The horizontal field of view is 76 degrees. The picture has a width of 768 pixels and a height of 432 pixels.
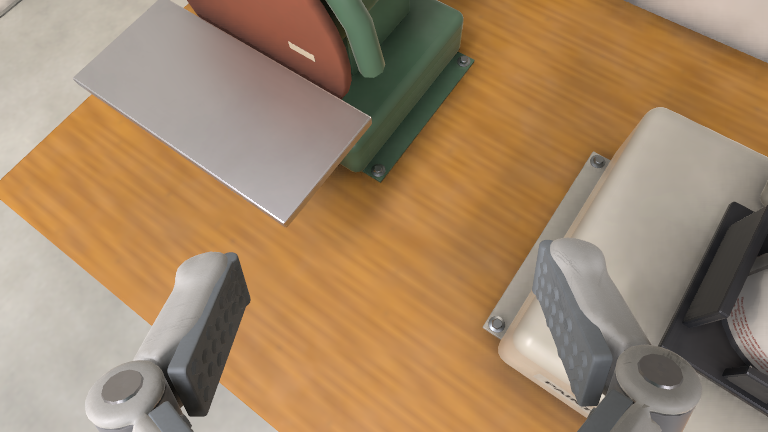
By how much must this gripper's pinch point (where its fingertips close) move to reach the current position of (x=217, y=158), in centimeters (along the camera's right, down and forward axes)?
(-15.3, -6.5, 33.0)

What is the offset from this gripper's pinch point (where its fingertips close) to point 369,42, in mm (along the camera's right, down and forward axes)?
(-13, -154, 282)

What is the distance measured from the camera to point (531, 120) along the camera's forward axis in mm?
628

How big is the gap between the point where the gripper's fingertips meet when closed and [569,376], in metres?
0.046

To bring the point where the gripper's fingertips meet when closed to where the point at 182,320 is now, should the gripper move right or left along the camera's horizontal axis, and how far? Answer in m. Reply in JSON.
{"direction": "left", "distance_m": 0.041}

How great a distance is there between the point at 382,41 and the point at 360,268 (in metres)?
0.275

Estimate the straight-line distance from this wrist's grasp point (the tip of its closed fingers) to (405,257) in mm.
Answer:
451

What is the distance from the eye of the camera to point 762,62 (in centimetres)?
64.3

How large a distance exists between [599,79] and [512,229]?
24.7 cm

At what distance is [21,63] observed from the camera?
1874 millimetres

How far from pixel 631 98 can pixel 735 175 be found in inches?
7.91

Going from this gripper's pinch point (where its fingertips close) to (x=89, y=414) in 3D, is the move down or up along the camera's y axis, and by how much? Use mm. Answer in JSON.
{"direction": "down", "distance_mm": 20}

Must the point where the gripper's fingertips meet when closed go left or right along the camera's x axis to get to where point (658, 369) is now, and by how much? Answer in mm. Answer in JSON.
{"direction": "right", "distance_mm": 45}

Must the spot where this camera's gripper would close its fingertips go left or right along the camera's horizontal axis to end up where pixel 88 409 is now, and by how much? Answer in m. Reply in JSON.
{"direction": "left", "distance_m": 0.051}

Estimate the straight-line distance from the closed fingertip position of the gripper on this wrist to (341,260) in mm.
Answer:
456

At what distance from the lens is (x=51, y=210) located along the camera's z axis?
615mm

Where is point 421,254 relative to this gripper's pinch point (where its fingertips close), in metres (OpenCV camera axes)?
(0.042, 0.032, 0.449)

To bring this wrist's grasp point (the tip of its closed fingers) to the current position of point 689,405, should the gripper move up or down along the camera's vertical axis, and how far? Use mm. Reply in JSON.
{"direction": "down", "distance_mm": 17}

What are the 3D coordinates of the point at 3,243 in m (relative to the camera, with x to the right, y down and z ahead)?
(-1.235, 0.089, 1.594)

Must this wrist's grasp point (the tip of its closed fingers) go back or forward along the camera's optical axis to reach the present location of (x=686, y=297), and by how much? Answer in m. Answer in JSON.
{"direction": "forward", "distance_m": 0.274}
